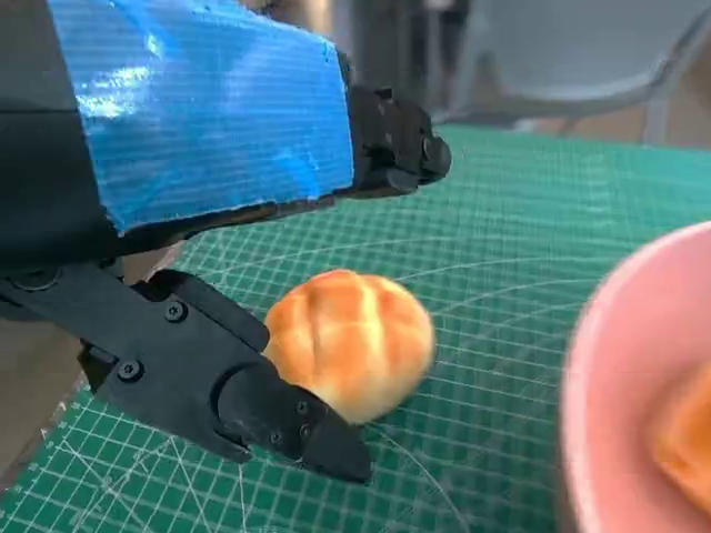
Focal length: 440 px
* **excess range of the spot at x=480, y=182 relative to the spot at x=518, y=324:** 8.0cm
